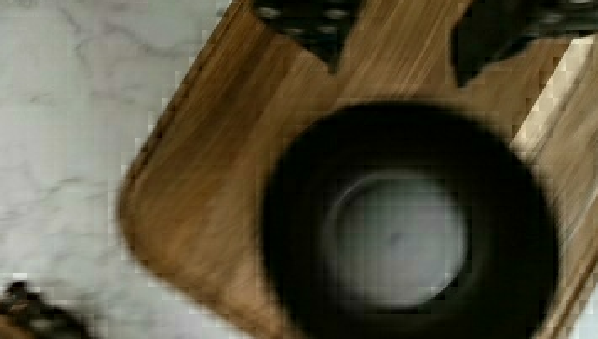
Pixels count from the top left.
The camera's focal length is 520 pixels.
Input: For this image, determine the depth of the point at (494, 66).
(A) 545 mm (B) 369 mm (C) 806 mm
Output: B
Input: For this image, is the camera closer to the point at (69, 289) or not, when compared with the point at (445, 149)?
(A) No (B) Yes
Output: A
Input: Measure the straight-line distance from the point at (69, 289) to the point at (176, 169).
(A) 197 mm (B) 123 mm (C) 48 mm (D) 77 mm
Output: B
Input: Along the viewing direction, how far away is the point at (228, 174)?
(A) 550 mm (B) 377 mm
Output: B
Input: Quick one: depth of the point at (480, 277)?
(A) 340 mm (B) 173 mm
Output: A
Input: Need depth of the point at (352, 262) from the camera.
(A) 359 mm (B) 1344 mm (C) 695 mm (D) 186 mm
Output: A
Input: Say the depth of the point at (176, 169).
(A) 741 mm (B) 2799 mm (C) 381 mm (D) 1440 mm
Output: C
